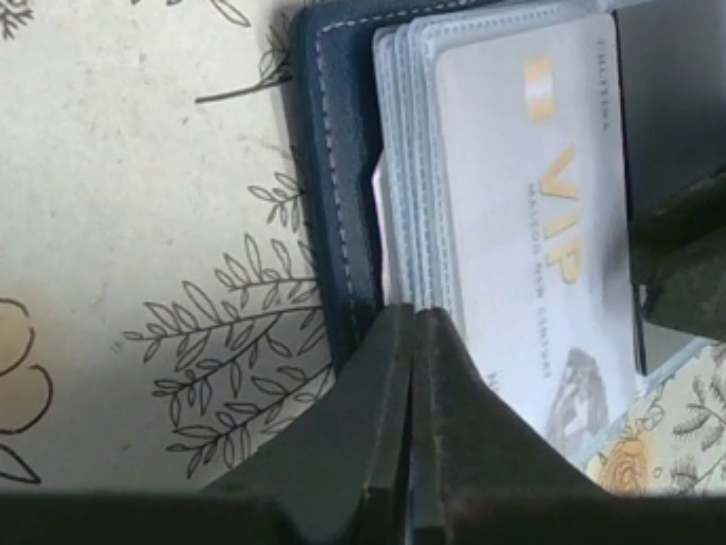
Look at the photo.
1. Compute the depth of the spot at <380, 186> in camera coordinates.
Around 141 millimeters.
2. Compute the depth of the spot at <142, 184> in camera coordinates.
Around 120 millimeters.
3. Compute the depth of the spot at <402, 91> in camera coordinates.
Around 139 millimeters.
